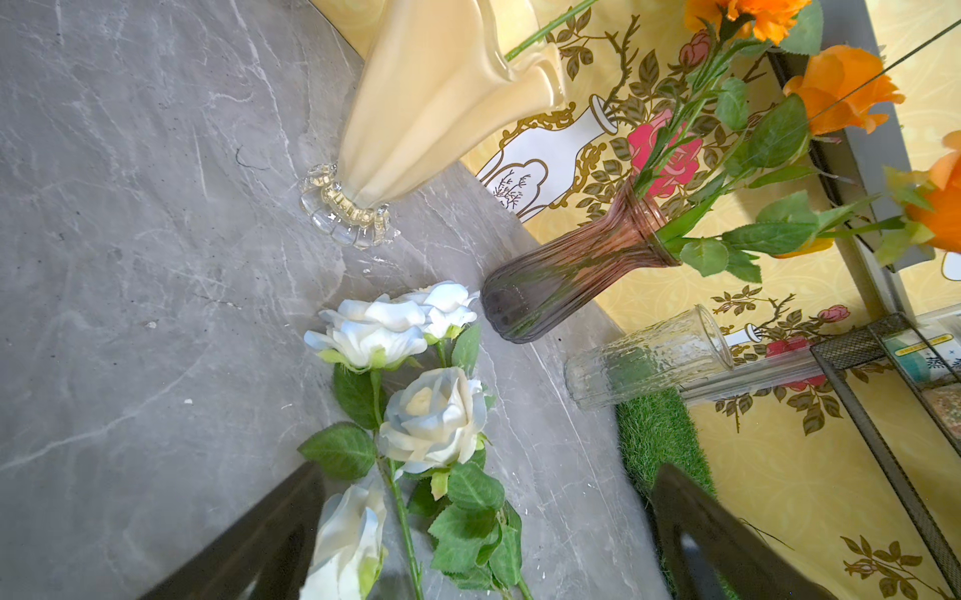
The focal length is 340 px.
<question>For the fingertips to meet the green stem at (x=532, y=40), what sideways, vertical and forward/back shift is required?</question>
<answer>The arm brings its fingertips to the green stem at (x=532, y=40) by translating the gripper 3.8 centimetres right, 13.3 centimetres up and 25.5 centimetres forward.</answer>
<question>In the image from the wrist camera, what shift lines the gripper up on the orange rose at (x=842, y=67)?</question>
<answer>To point right at the orange rose at (x=842, y=67), I need to shift 29.0 centimetres right and 11.7 centimetres up.</answer>
<question>Operator question: how far should I jog the arm left/right and up/down to center on the orange-yellow tulip at (x=772, y=28)?</question>
<answer>Lining up the fingers on the orange-yellow tulip at (x=772, y=28) means moving them 19.2 centimetres right and 13.4 centimetres up.</answer>
